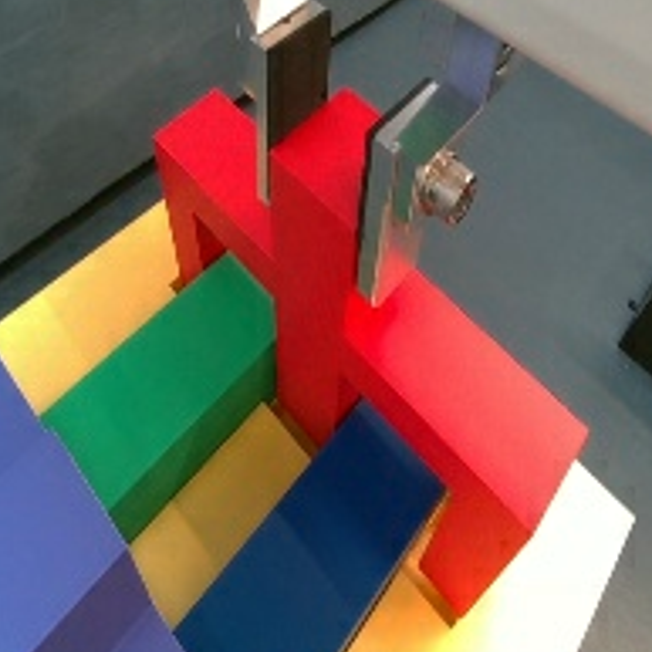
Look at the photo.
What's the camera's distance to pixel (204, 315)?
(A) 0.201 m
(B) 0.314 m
A
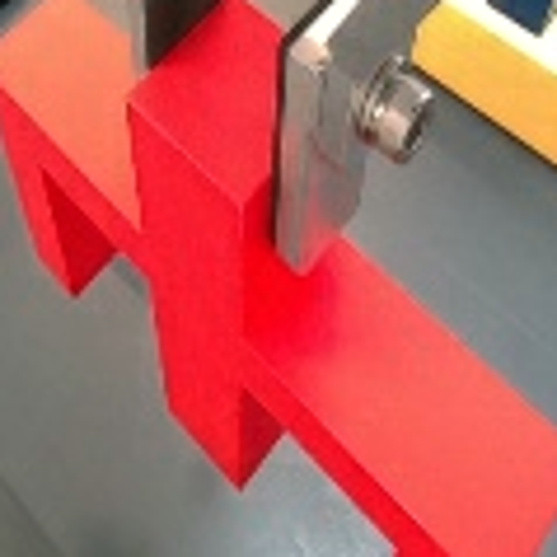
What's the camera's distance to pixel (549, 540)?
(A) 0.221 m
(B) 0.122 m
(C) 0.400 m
C
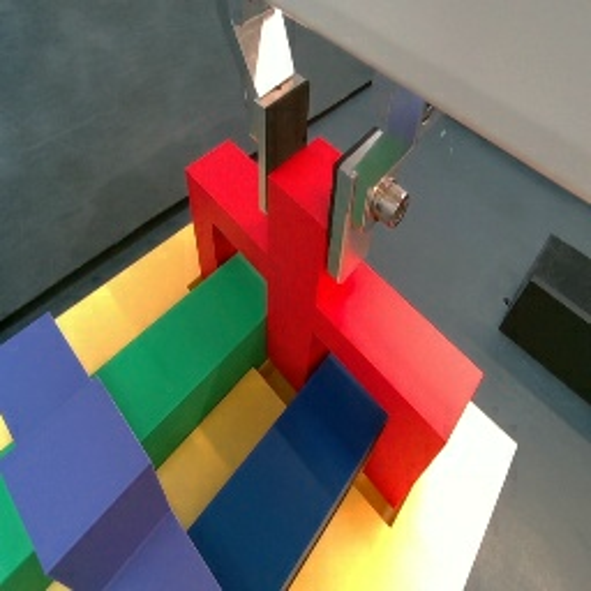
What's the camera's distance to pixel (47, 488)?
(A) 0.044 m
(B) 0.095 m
B
